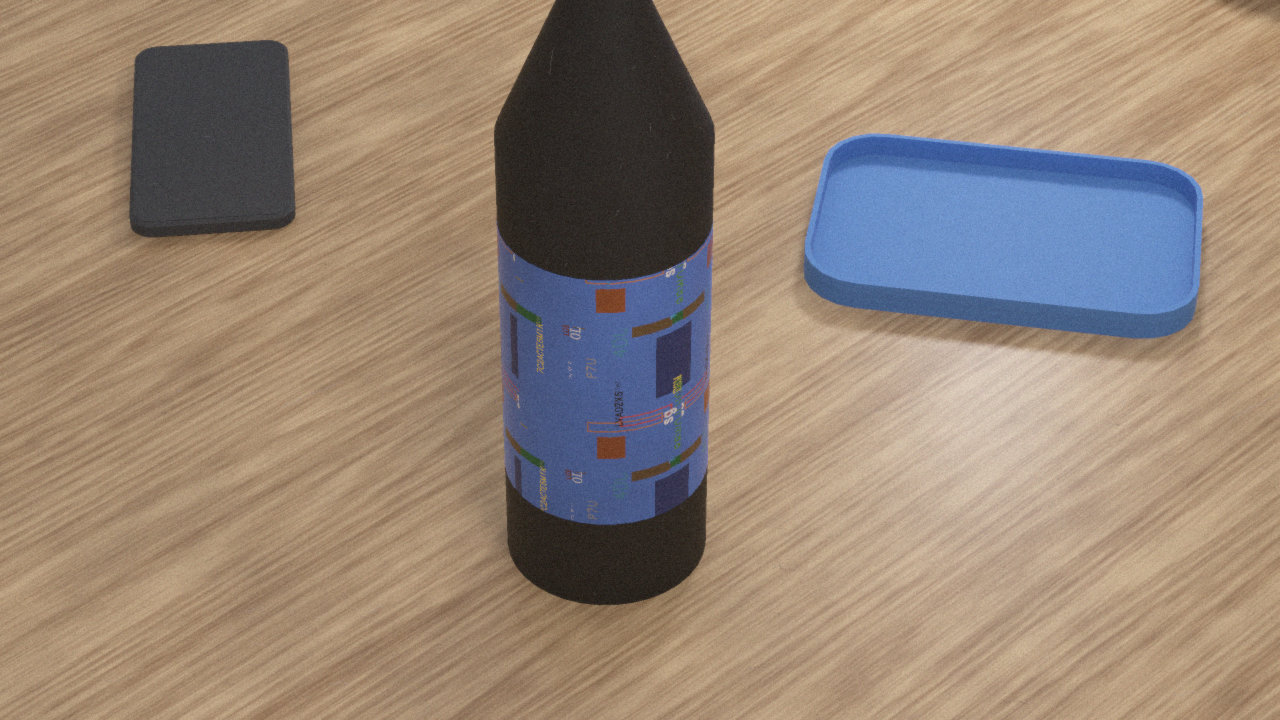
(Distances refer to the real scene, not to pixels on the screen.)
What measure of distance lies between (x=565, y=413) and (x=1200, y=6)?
0.535 m

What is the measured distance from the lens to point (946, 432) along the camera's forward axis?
1150 mm

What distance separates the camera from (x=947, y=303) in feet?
3.956

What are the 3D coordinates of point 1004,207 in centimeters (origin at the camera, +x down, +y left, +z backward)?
(-6.8, -16.1, -127.0)

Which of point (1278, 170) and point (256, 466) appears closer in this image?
point (256, 466)

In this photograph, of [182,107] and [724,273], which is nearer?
[724,273]

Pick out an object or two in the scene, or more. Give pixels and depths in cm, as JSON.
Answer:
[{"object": "phone", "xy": [211, 139], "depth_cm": 130.1}]

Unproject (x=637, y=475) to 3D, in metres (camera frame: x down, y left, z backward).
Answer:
(0.042, 0.001, -1.033)

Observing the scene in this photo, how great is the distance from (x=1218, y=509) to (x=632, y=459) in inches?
9.61

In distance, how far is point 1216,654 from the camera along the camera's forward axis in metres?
1.049

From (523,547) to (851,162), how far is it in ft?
1.014

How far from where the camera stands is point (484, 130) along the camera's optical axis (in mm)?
1323

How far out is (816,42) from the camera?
138.5 centimetres

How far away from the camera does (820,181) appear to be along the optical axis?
4.160 ft

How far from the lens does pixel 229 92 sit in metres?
1.333

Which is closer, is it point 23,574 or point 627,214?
point 627,214

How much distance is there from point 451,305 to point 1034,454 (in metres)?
0.256

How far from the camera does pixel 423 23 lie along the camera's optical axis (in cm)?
139.8
